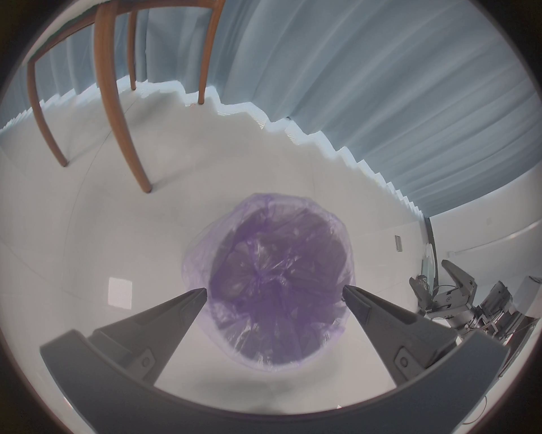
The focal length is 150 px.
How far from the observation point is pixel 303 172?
582 mm

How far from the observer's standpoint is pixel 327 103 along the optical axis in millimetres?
462

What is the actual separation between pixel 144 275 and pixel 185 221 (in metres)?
0.169

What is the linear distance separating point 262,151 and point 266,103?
20.7cm

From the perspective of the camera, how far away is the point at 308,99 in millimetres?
492

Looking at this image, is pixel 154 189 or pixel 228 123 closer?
pixel 154 189

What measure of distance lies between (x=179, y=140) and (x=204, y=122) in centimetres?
12.5

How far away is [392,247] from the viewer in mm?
763

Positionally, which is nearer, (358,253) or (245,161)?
(245,161)

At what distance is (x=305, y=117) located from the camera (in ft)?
1.814

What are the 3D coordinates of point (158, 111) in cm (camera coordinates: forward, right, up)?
(37.7, -41.3, 39.0)

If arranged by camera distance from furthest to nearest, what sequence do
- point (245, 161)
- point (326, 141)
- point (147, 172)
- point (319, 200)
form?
point (326, 141) → point (319, 200) → point (245, 161) → point (147, 172)

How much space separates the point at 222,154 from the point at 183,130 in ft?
0.553

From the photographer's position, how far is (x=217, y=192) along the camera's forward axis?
0.403 m

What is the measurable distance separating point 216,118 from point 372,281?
0.990m

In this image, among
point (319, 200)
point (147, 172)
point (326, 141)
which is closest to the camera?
point (147, 172)

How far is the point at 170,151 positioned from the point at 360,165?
1022 mm

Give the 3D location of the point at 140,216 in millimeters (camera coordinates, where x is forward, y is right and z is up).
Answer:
(291, -326, 4)

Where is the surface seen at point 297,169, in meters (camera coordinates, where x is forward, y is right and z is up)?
(0.572, 0.108, 0.195)

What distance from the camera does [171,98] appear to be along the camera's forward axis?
414 mm

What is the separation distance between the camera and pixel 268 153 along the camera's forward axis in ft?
1.746

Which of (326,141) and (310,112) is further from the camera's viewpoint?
(326,141)

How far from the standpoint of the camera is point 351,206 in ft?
2.148
